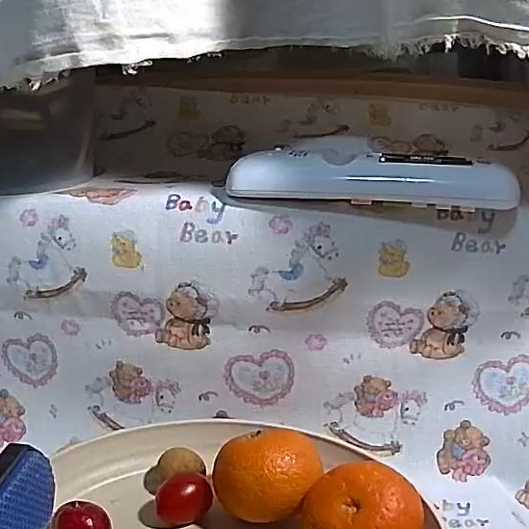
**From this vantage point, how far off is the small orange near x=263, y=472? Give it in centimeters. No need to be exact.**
24 cm

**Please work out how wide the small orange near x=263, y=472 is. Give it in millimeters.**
48 mm

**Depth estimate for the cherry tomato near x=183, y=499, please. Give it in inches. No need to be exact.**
10 in

